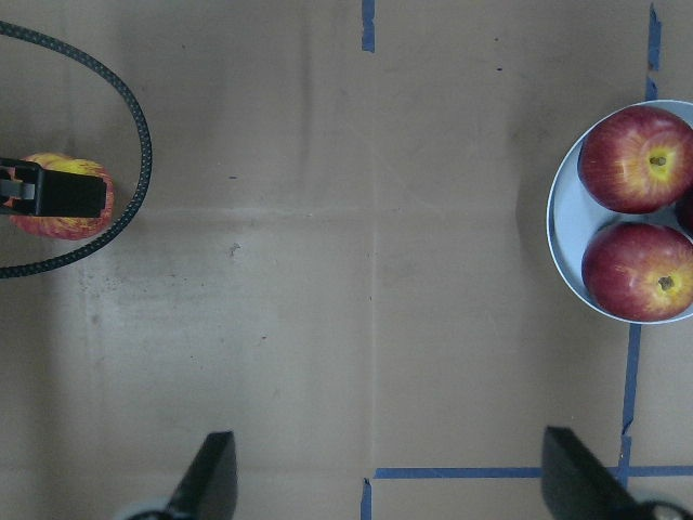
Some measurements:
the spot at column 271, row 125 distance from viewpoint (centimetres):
41.8
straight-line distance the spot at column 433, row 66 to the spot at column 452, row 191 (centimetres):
10.3
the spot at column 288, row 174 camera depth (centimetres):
42.3
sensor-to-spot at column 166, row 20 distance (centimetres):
40.7
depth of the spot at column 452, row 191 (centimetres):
42.5
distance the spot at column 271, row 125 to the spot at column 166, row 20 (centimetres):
11.9
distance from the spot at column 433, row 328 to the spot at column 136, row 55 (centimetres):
33.9
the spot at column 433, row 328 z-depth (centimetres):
44.0
